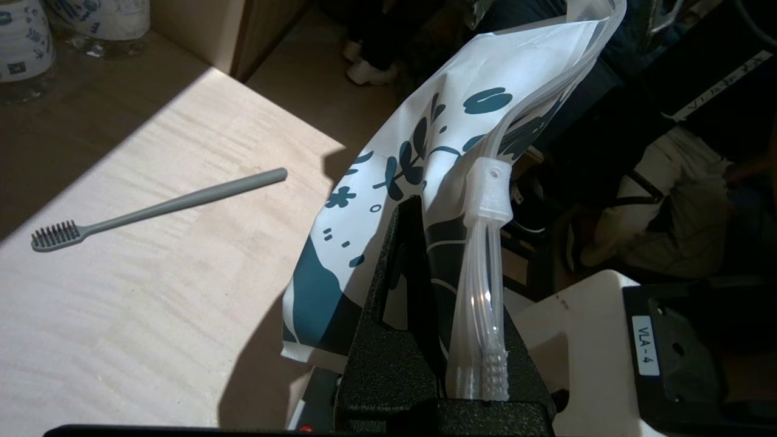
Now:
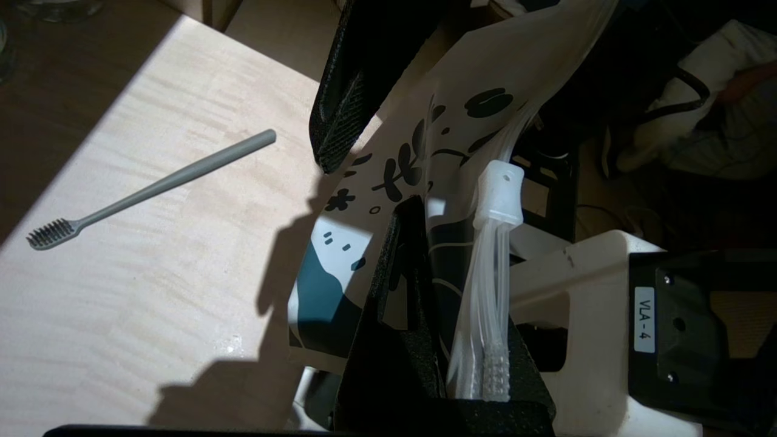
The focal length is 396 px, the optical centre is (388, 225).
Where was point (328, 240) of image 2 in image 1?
moved
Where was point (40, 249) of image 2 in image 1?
[40, 251]
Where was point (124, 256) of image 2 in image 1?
[126, 267]
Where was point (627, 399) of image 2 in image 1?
[640, 424]
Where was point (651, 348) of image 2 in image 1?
[655, 371]
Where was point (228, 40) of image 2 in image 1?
[250, 91]
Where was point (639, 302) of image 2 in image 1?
[638, 330]
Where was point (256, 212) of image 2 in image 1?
[262, 241]
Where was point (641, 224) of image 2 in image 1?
hidden
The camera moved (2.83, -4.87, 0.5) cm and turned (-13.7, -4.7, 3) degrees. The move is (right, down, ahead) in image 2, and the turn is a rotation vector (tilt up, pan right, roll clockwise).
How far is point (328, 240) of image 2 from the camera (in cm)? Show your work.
Same point in image 1: it moved, so can't triangulate
Depth ≈ 13.3 cm
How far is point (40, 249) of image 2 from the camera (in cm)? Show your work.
Same point in image 1: (40, 251)
Lens distortion: small
Without the rotation = (40, 251) rotated by (13.7, 4.7, -3) degrees = (91, 173)
Shift in y = 173 - 249 = -76 px
Pixels from centre = 173 - 225 = -52 px
Depth = (focal length × move down - pixels from centre × move ahead) / shift = (396 × (-4.87) - (-52) × 0.5) / (-76) = (-1928.52 - (-26)) / (-76) = -1902.52 / (-76) = 25.0 cm
